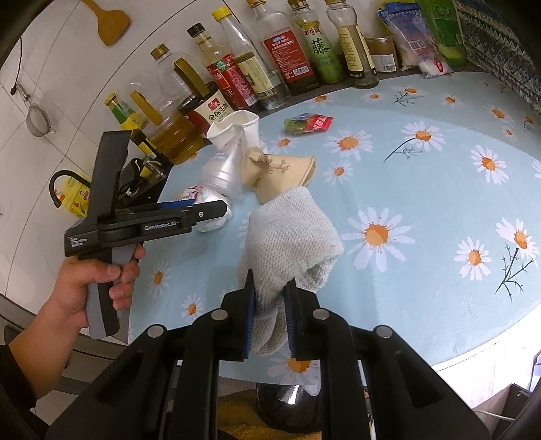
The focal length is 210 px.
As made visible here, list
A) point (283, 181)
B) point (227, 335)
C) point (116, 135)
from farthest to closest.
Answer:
point (283, 181)
point (116, 135)
point (227, 335)

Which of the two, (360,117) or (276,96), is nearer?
(360,117)

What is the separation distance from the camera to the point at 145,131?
387 mm

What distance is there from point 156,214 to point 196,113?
299mm

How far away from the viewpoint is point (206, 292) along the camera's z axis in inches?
9.09

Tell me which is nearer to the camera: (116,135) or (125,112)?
(116,135)

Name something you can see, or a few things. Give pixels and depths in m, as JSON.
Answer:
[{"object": "grey knitted cloth", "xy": [291, 230], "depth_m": 0.107}]

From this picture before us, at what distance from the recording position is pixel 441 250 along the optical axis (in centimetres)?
13.3

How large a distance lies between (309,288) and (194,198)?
8.51 inches

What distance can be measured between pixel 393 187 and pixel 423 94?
0.736ft

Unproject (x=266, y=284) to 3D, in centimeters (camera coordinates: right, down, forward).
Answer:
(-0.1, 2.9, 10.0)

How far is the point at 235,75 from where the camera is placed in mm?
330

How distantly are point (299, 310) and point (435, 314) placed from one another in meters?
0.13

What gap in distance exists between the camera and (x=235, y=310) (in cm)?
8.1

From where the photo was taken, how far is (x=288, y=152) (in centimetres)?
28.7

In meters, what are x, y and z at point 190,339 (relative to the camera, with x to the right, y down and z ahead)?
(-0.027, 0.040, 0.061)

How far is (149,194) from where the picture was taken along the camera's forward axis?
52.1cm

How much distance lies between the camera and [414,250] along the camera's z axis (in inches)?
5.78
